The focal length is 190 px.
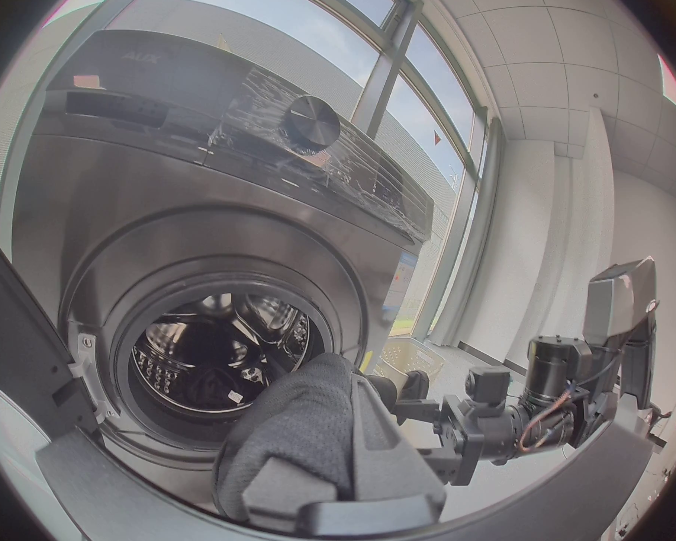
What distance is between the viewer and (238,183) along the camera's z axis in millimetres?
154

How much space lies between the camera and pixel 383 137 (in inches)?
39.73

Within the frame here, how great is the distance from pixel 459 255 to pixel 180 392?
2345 millimetres

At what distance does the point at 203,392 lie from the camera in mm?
312

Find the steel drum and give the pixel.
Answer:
(207, 354)

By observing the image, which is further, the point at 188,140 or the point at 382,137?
the point at 382,137

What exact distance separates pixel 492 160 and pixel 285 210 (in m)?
2.685

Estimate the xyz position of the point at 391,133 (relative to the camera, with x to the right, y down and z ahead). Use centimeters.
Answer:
(33.3, -86.1, 103.8)

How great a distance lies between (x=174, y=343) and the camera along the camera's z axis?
395 mm

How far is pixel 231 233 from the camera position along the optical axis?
0.171 metres

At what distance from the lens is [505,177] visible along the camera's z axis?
5.612ft

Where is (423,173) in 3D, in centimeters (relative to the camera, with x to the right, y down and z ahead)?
(66.8, -76.7, 134.4)

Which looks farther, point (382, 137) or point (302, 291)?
point (382, 137)

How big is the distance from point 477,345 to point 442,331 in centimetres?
51.9

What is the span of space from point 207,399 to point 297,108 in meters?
0.502

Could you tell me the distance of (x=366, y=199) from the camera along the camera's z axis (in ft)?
0.773

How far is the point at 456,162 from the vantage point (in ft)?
5.319

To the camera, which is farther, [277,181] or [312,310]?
[312,310]
